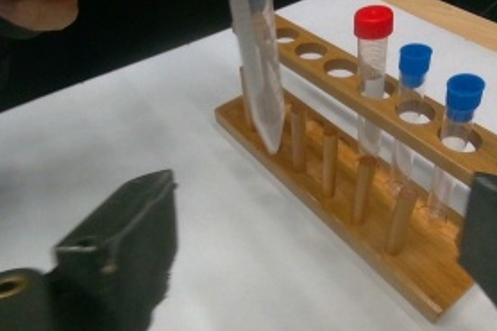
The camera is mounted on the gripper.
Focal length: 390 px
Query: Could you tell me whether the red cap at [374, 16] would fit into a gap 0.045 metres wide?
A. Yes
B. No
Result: A.
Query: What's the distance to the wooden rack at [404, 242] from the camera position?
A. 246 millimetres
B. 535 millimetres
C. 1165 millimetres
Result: A.
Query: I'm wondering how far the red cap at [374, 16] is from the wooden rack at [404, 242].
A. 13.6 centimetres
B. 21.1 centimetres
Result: A.
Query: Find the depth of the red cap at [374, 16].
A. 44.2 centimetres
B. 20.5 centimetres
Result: B.
